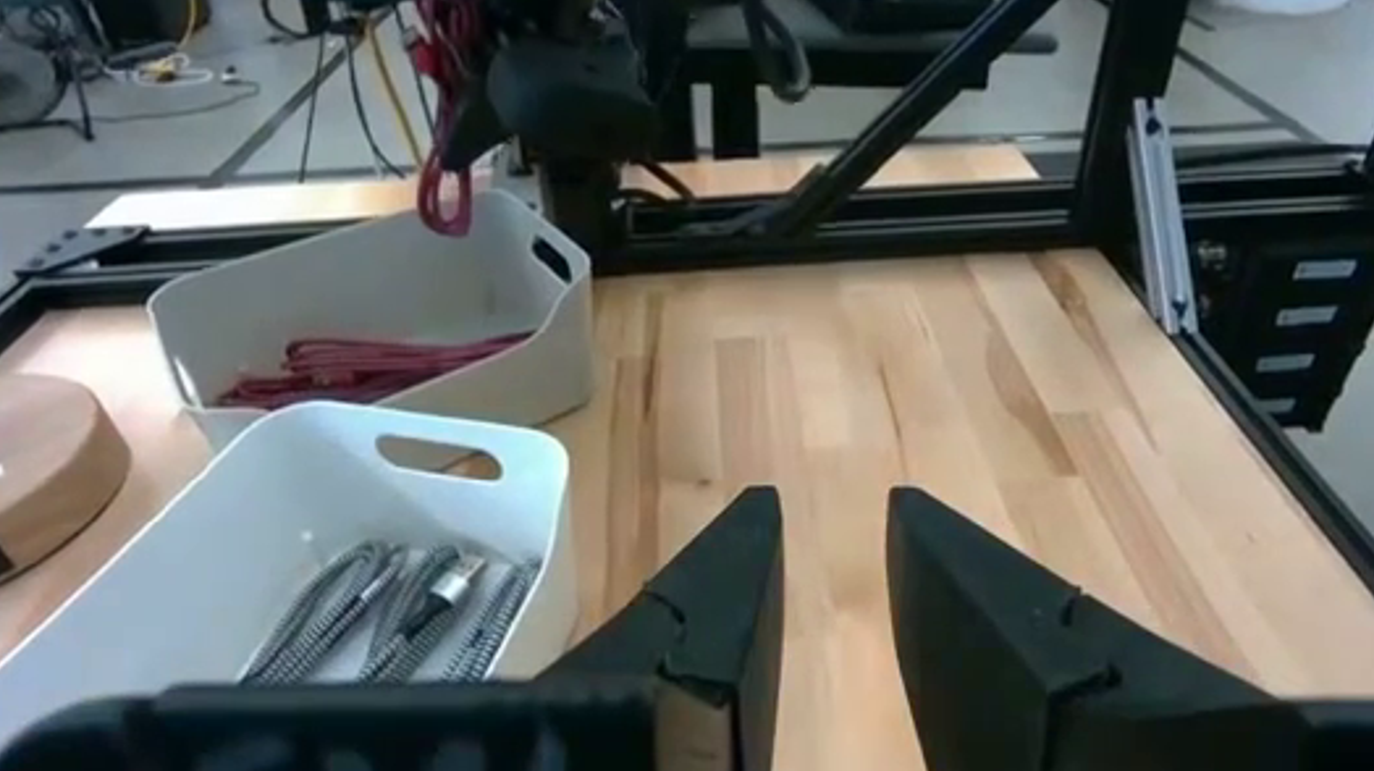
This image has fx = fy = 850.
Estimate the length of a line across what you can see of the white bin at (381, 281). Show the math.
True span ≈ 21.1 cm
Edge pixels: (157, 334), (589, 302)
Span in the image = sqrt((589 - 157)^2 + (334 - 302)^2) = 433 px
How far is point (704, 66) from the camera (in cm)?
81.0
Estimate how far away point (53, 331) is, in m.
0.543
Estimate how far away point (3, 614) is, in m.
0.367
